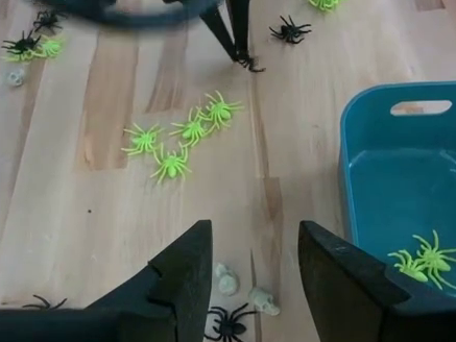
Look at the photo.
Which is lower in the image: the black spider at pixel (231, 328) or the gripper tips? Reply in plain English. The black spider at pixel (231, 328) is lower in the image.
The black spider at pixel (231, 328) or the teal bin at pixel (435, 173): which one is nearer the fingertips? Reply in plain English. The black spider sits closer.
